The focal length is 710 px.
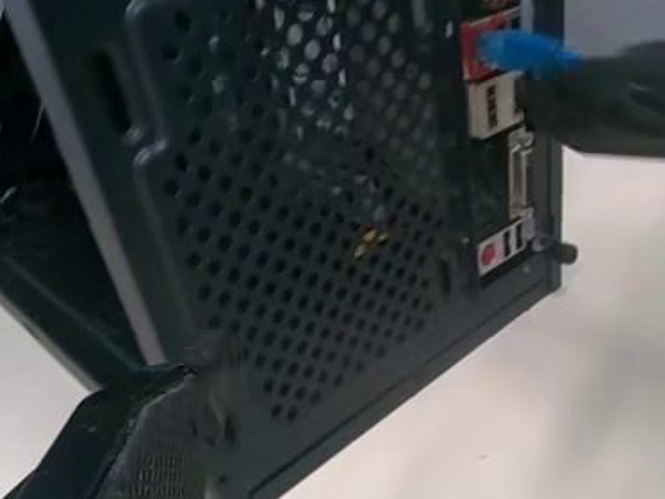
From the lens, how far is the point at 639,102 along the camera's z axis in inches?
7.51

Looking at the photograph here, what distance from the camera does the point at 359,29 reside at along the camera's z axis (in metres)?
0.219

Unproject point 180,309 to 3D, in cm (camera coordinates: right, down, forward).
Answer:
(-4.3, 1.7, 20.7)

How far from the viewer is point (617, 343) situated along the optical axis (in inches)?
11.25

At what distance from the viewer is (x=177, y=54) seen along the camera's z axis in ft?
0.616

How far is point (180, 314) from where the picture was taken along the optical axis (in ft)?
0.680

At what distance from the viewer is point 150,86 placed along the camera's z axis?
185 mm

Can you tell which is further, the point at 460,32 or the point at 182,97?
the point at 460,32

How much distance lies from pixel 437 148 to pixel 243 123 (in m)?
0.080

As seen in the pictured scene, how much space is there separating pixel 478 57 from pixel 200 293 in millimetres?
129

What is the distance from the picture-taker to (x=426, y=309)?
10.81 inches

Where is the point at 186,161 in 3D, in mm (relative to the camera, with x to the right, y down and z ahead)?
(-39, -23, 198)

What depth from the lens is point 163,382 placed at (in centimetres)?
8.6

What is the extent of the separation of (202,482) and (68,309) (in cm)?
28.9

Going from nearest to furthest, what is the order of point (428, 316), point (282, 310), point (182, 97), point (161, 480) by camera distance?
point (161, 480) → point (182, 97) → point (282, 310) → point (428, 316)

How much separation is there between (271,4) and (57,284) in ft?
0.782

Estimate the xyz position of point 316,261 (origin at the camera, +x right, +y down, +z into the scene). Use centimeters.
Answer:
(-0.5, 0.4, 23.3)

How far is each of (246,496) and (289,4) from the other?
0.158 m

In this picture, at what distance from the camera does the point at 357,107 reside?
0.745 ft

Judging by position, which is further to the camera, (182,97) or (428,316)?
(428,316)

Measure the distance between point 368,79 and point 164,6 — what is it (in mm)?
69

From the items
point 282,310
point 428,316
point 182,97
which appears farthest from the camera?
point 428,316

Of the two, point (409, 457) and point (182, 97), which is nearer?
point (182, 97)
